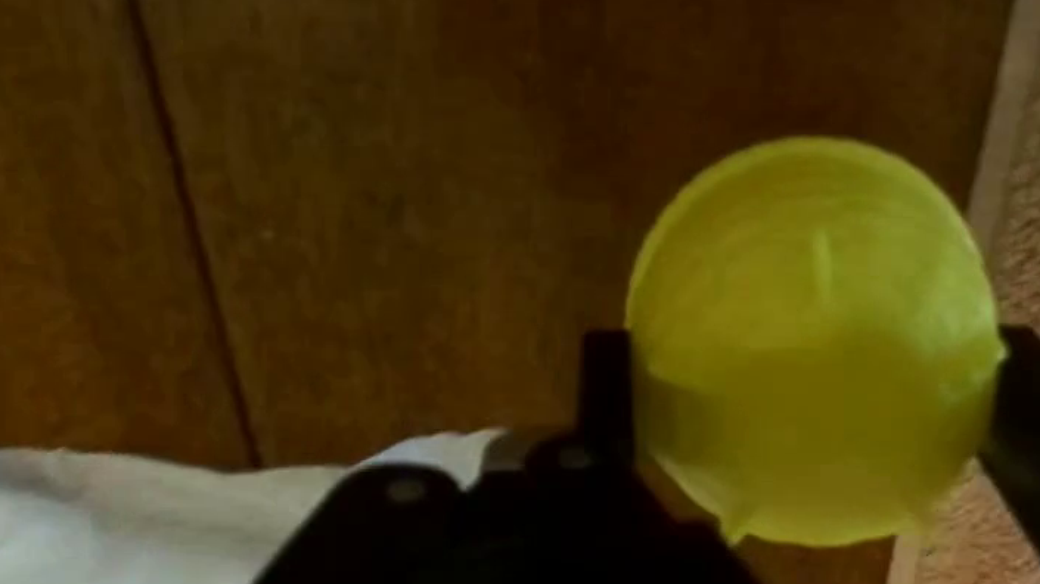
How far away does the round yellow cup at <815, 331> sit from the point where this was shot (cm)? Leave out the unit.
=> 14.1
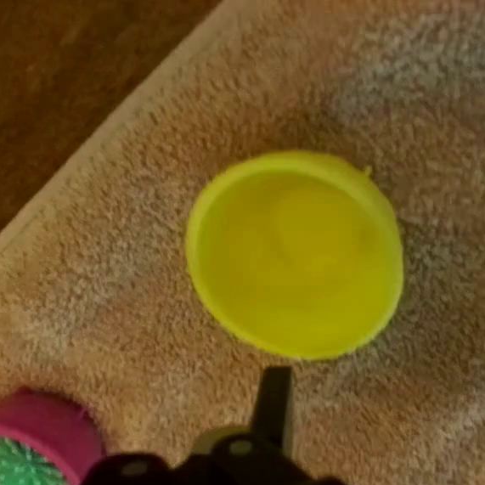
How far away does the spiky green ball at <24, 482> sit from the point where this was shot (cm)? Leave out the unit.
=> 24.1
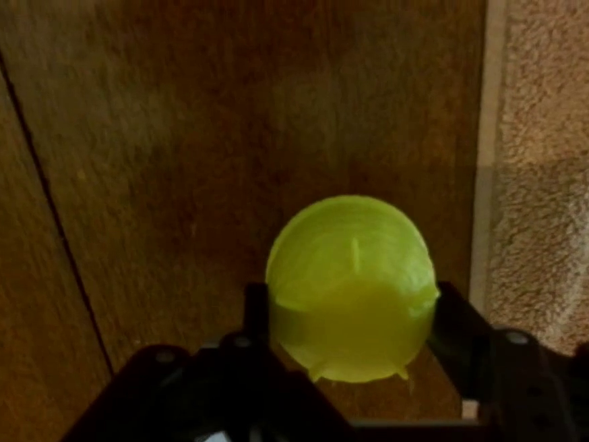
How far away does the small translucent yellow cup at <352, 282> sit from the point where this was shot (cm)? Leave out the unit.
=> 13.9
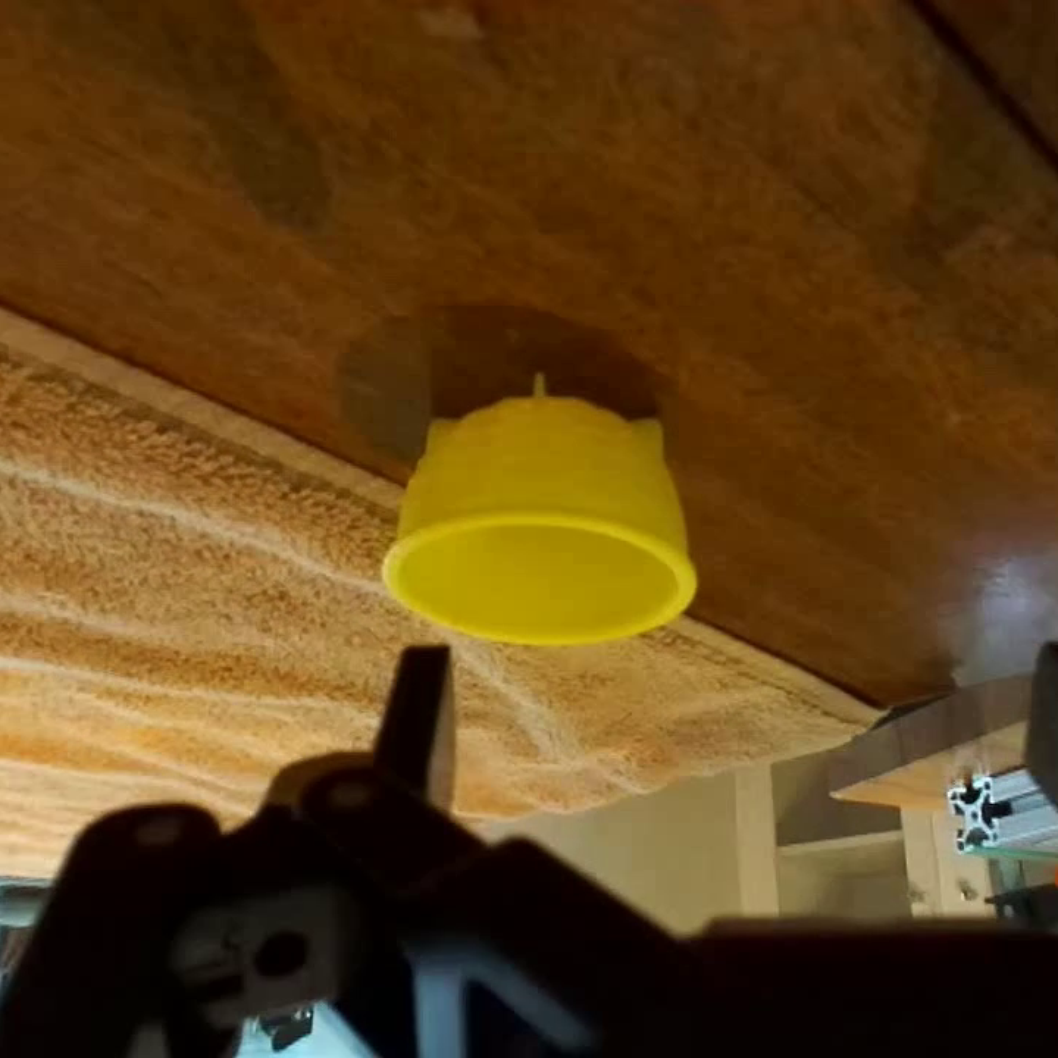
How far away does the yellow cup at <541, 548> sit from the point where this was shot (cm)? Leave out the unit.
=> 22.2
